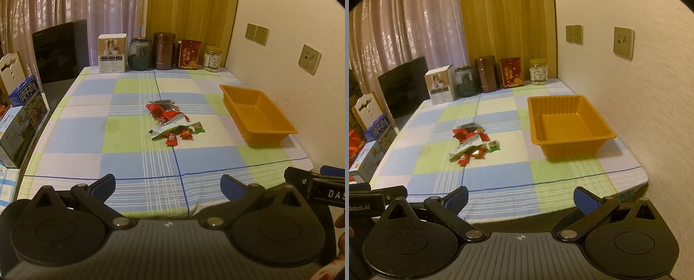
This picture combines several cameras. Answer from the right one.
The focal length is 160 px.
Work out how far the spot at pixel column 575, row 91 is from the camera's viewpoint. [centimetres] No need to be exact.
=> 71 centimetres.
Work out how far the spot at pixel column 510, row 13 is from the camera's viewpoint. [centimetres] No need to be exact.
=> 63 centimetres.
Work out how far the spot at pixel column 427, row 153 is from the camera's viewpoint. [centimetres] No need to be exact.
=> 48 centimetres.
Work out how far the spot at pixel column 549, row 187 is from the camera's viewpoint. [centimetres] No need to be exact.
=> 34 centimetres.
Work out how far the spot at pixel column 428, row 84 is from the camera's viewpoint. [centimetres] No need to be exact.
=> 70 centimetres.
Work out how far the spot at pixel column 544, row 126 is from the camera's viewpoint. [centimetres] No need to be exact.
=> 52 centimetres.
